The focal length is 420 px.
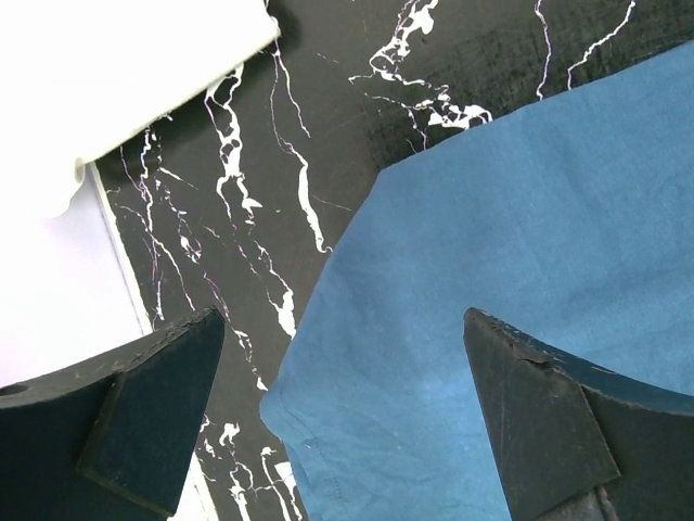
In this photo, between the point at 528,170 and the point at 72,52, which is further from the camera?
the point at 72,52

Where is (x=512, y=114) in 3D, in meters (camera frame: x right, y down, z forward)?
(0.075, -0.069, 0.192)

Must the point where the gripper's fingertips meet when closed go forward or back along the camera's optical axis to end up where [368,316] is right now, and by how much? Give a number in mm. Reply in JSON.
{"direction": "forward", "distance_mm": 84}

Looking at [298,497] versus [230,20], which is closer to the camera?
[230,20]

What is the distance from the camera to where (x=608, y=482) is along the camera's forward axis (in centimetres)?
6.9

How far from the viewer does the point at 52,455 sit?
0.065 m

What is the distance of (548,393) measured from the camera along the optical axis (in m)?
0.090

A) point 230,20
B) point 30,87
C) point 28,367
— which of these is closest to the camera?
point 230,20

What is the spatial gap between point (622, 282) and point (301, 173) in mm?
167

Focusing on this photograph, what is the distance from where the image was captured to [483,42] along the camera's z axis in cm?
19.2

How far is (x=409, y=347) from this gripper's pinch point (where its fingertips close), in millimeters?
89

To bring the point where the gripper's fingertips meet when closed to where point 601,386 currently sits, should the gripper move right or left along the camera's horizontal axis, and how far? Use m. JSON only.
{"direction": "right", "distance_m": 0.050}

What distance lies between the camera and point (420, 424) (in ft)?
0.773

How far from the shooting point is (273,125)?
0.778 ft

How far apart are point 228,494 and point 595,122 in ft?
1.048

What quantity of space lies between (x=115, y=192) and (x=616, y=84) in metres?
0.296

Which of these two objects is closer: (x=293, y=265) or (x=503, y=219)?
(x=503, y=219)

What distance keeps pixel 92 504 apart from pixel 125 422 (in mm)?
15

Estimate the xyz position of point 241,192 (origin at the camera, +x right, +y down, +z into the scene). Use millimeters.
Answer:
(-64, -43, 252)

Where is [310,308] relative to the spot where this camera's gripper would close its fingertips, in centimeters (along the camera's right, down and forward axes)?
(-2.0, 0.6, 9.6)

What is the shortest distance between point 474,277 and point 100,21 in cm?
24.0

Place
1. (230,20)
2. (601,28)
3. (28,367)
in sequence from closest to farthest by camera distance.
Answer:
1. (601,28)
2. (230,20)
3. (28,367)

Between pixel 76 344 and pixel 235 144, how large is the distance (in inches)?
7.84

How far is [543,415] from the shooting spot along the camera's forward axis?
0.091 m

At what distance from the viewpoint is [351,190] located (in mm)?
227

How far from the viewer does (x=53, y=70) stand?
0.237 metres

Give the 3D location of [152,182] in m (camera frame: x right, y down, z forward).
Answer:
(-0.128, -0.053, 0.275)
